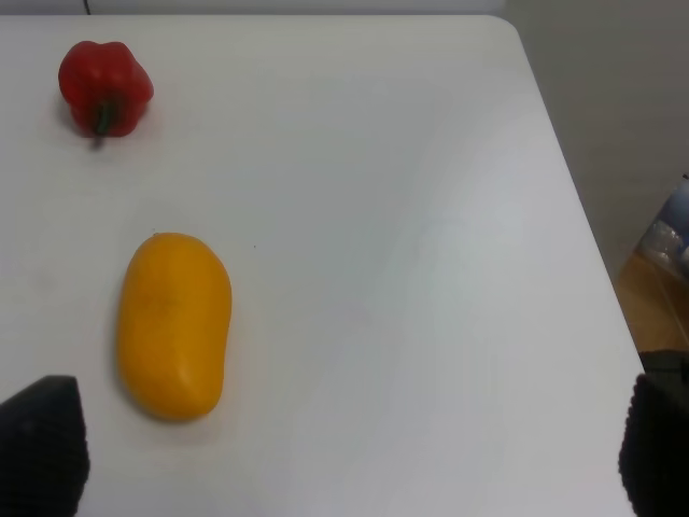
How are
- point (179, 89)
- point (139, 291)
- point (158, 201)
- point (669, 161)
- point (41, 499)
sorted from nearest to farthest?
point (41, 499)
point (139, 291)
point (158, 201)
point (179, 89)
point (669, 161)

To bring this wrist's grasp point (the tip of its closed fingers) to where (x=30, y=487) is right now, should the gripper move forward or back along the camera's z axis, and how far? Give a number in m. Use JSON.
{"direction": "back", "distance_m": 0.022}

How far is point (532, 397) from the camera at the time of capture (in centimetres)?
39.8

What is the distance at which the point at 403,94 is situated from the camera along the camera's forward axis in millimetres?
578

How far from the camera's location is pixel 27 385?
398 millimetres

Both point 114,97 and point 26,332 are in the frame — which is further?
point 114,97

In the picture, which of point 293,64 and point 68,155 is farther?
point 293,64

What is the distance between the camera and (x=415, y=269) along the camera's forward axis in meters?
0.46

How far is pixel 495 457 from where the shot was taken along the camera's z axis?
375 mm

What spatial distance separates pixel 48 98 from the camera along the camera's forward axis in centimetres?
56.2

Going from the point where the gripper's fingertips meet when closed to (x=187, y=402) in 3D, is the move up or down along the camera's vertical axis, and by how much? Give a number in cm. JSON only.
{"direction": "down", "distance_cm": 4.5}

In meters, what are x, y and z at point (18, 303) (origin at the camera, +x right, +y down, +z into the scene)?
(-0.211, 0.026, 0.429)

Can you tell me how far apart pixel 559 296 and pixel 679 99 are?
1.463 ft

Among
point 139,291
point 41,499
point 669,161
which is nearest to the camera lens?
point 41,499

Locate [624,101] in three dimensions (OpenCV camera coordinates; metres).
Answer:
(0.327, -0.186, 0.758)

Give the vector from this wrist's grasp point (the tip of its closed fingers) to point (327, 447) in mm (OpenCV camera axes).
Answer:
(-13, 76, 258)

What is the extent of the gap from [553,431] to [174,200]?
309 mm

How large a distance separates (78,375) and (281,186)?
201mm

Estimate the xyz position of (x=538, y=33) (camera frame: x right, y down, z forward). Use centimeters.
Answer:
(20.7, -24.1, 69.0)

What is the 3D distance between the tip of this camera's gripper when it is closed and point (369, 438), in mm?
271

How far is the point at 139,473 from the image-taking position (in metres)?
0.36

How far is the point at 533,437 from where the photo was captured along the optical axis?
0.38 metres

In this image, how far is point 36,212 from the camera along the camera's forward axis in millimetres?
479

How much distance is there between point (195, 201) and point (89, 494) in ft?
0.72

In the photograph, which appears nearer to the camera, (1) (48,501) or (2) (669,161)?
(1) (48,501)

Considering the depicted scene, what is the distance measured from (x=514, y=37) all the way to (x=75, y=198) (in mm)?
427

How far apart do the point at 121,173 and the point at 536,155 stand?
33.1 centimetres
